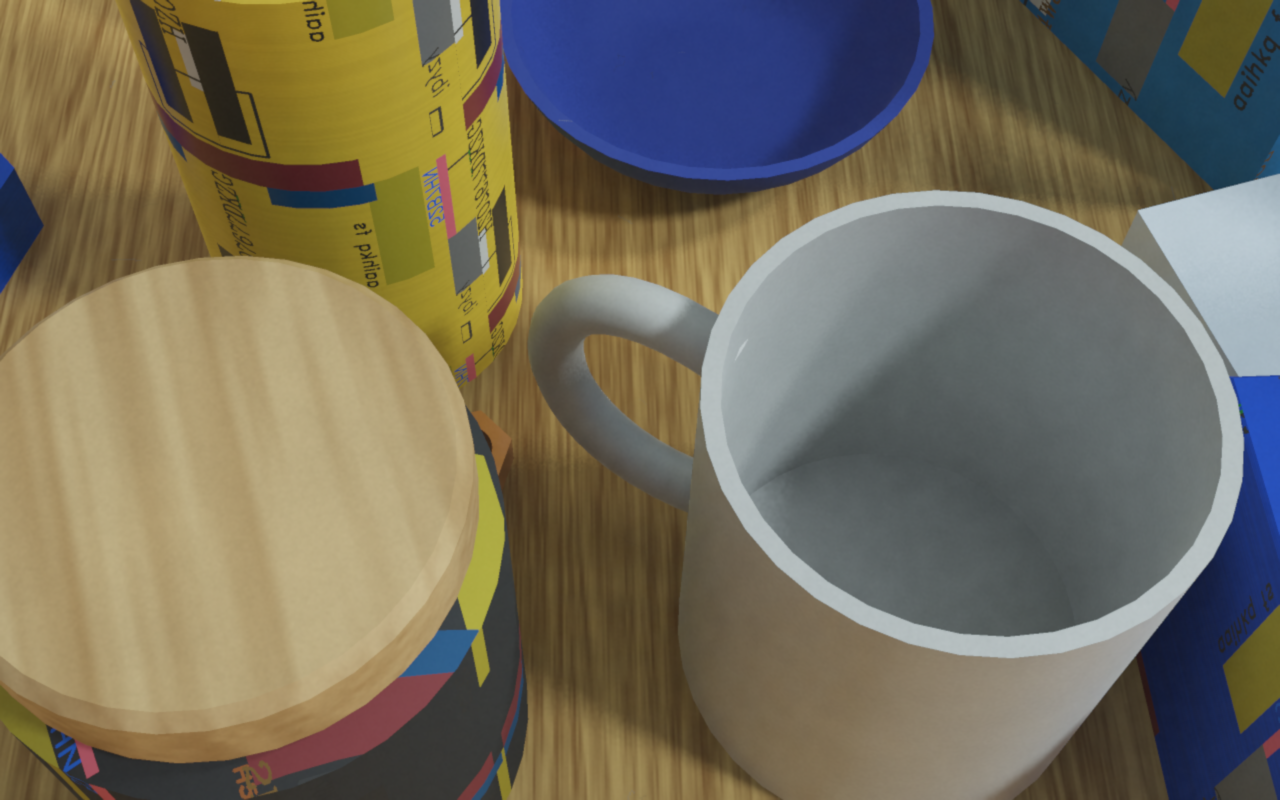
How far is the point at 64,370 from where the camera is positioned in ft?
0.680

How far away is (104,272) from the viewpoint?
33.9cm

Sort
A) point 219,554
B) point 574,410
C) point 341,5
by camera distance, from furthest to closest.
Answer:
point 574,410 → point 341,5 → point 219,554

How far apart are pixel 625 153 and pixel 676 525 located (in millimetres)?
78

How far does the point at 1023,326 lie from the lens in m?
0.265

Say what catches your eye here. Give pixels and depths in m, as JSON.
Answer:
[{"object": "mug", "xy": [917, 485], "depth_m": 0.311}]

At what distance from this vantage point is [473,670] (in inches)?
8.51

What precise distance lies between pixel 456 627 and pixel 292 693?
0.094 ft

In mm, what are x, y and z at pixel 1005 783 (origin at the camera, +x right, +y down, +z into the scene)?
(62, 65, 263)

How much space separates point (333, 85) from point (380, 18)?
1.4 cm

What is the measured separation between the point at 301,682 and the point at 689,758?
4.56 inches

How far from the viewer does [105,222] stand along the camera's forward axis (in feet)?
1.136

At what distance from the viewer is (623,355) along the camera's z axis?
1.084 ft

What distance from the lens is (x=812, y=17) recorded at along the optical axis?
0.371 meters

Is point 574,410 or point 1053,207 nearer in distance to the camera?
point 574,410

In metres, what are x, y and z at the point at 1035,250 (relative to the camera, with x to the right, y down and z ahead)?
(0.064, -0.024, 0.249)

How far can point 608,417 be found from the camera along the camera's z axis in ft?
0.940

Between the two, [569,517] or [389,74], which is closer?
[389,74]
